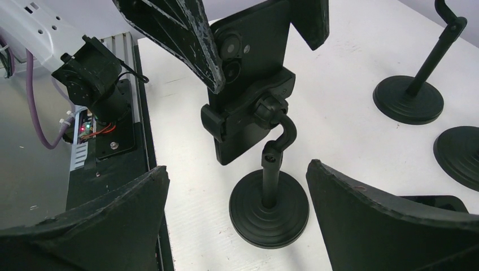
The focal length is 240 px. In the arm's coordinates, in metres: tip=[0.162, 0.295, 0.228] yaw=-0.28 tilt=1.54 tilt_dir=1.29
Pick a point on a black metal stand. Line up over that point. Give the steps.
Black metal stand: at (269, 209)
Spot straight below the gripper: (251, 250)
Error right in the image ≈ 0.026 m
Error up in the image ≈ 0.049 m
Image right, in the arm's axes = (cos(yaw), sin(yaw)) = (cos(-0.28), sin(-0.28)) = (0.961, -0.276)
Image up, in the arm's axes = (-sin(yaw), cos(yaw)) = (0.276, 0.961)
Move = error right * image right + error up * image up = 0.026 * (0.961, -0.276) + 0.049 * (0.276, 0.961) = (0.039, 0.040) m
New position = tip + move = (0.162, 0.295) + (0.039, 0.040) = (0.201, 0.335) m
Distance to move = sqrt(0.039^2 + 0.040^2) = 0.056 m
Lined up before the move (within 0.02 m)? 0.056 >= 0.02, so no
